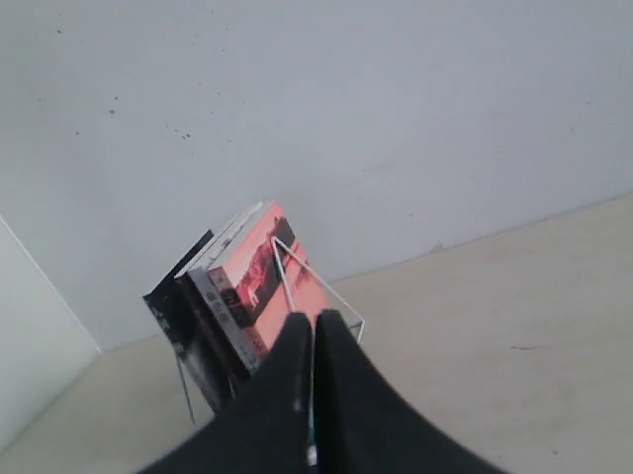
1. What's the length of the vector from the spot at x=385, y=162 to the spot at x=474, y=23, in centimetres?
About 20.2 centimeters
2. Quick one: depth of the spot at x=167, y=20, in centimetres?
About 68.3 centimeters
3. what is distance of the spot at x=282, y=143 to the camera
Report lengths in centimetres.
About 71.1 centimeters
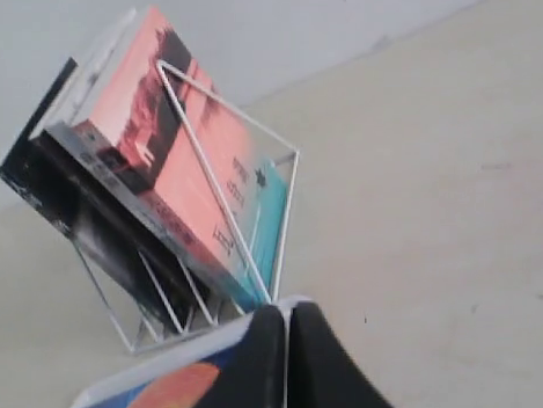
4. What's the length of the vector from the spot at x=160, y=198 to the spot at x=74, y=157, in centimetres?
About 6.9 centimeters
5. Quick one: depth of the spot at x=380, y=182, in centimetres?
About 49.1 centimeters
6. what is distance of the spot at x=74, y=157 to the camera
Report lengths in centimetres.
About 40.2 centimeters
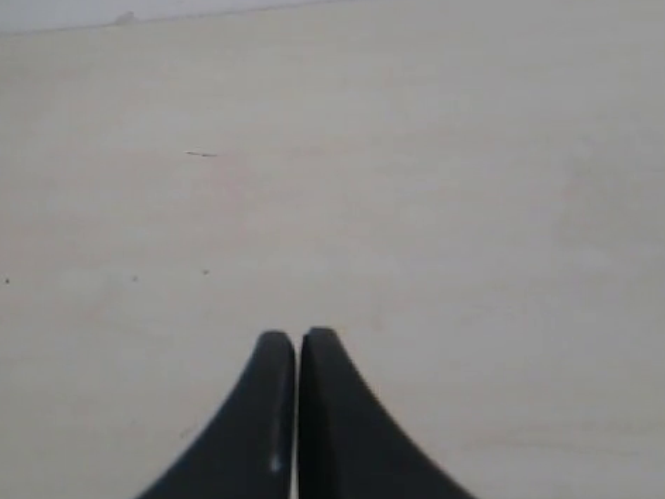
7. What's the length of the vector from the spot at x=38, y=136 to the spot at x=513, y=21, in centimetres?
About 38.8 centimeters
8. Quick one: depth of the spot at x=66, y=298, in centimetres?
About 37.8 centimeters
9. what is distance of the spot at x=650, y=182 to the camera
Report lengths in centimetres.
About 40.3 centimeters
